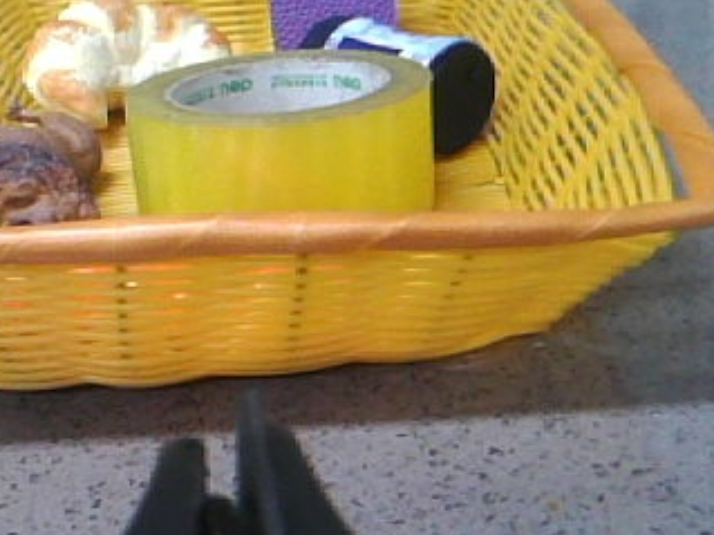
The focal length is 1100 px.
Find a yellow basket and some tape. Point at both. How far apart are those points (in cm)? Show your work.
Yellow basket: pixel (175, 296), depth ≈ 27.7 cm
Tape: pixel (278, 133), depth ≈ 34.9 cm
Offset in the image plane ≈ 5.6 cm
Depth offset = 34.9 - 27.7 = 7.2 cm
Distance = √(offset in the image plane² + depth offset²) = √(5.6² + 7.2²) = 9.1 cm
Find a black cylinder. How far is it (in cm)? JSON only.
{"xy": [464, 97], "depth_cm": 44.5}
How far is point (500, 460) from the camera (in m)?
0.273
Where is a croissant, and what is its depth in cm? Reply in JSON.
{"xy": [117, 45], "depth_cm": 51.8}
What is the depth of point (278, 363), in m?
0.305
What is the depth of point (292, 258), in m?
0.268
